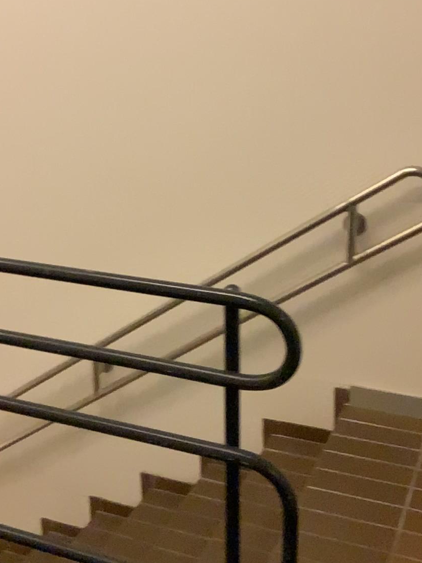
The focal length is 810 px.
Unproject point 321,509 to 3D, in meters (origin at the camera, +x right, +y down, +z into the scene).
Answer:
(0.32, 0.67, 2.43)

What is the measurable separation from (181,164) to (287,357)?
1.07 meters

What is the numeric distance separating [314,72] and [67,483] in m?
2.17

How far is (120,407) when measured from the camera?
3.29 meters

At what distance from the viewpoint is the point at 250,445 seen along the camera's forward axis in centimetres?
312

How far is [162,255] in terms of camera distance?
10.2ft

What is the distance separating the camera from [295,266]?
2888mm

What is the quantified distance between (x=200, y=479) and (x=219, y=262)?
2.85 feet

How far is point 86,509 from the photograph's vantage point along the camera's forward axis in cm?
372

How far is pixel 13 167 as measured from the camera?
3221 mm

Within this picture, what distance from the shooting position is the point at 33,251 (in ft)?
10.9

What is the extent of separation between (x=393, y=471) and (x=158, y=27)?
5.46 ft

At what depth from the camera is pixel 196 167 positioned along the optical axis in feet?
9.54

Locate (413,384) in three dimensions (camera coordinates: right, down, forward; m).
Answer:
(0.70, 0.36, 2.87)

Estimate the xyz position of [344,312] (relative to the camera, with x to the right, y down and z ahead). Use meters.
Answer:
(0.47, 0.11, 2.88)

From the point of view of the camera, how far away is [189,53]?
2760 mm
